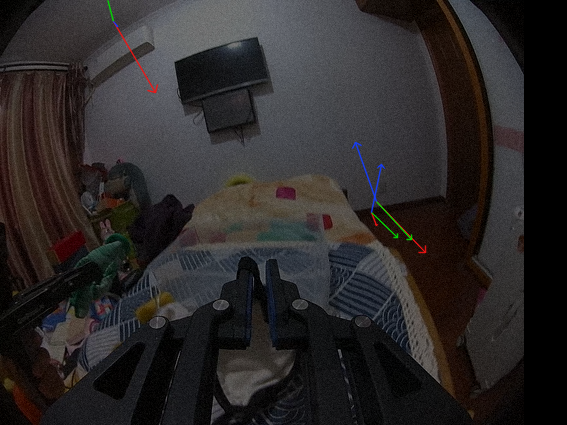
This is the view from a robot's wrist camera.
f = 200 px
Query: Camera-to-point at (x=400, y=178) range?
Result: 1.51 metres
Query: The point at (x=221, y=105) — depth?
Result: 1.36 metres
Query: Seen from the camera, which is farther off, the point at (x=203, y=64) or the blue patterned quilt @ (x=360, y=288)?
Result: the point at (x=203, y=64)
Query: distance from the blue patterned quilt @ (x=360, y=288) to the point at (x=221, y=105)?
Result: 1.53 metres
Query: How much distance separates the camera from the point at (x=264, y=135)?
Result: 1.50 metres
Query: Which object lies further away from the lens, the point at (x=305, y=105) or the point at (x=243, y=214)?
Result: the point at (x=305, y=105)
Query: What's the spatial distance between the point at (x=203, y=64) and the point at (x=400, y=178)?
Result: 1.98 metres
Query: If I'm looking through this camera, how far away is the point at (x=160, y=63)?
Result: 1.27 metres
